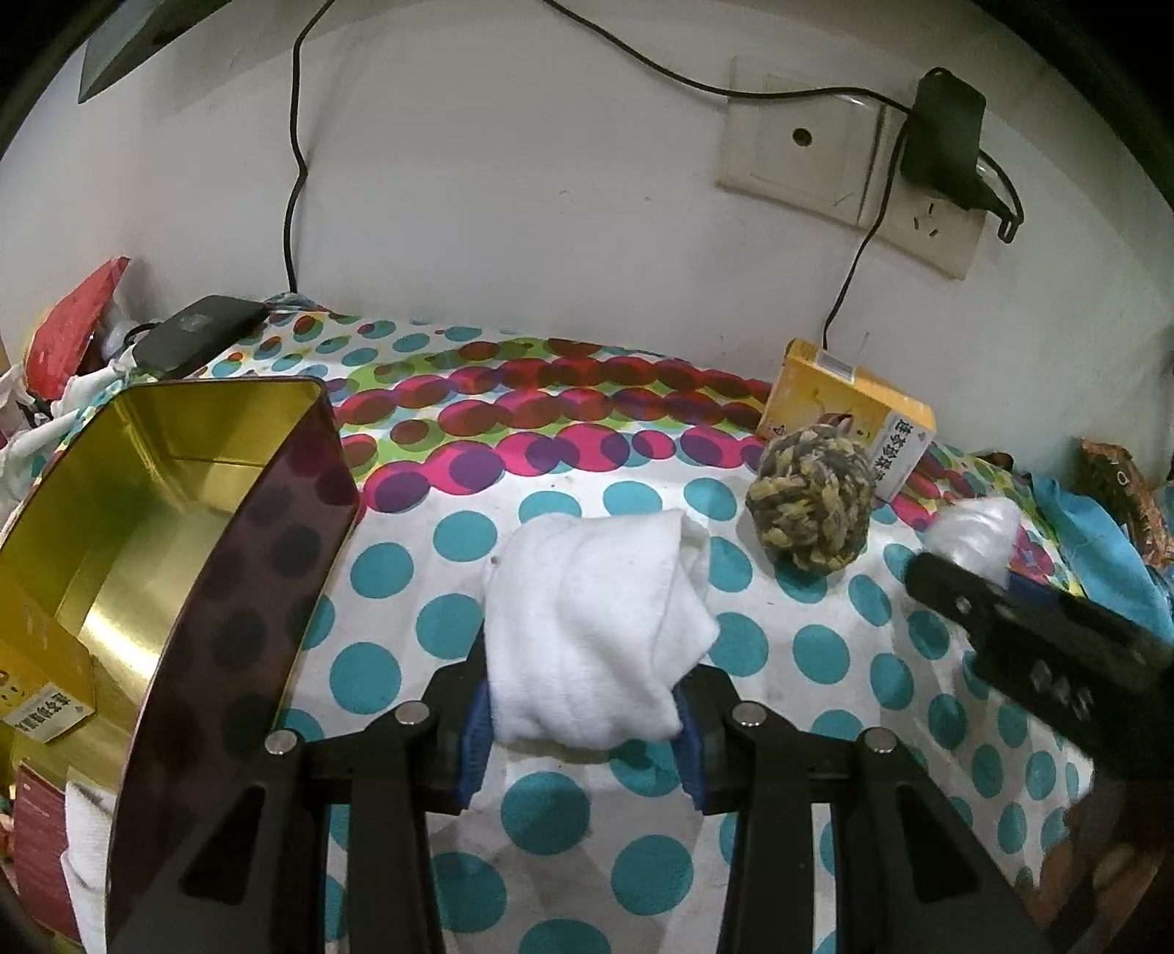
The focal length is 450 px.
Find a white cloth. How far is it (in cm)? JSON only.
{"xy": [596, 617], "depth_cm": 8.6}
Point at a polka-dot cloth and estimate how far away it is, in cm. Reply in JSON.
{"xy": [470, 432], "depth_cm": 20.9}
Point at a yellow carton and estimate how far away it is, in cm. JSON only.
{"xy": [817, 389], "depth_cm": 19.1}
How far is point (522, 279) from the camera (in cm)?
26.1
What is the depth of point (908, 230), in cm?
17.1
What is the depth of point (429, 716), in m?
0.074
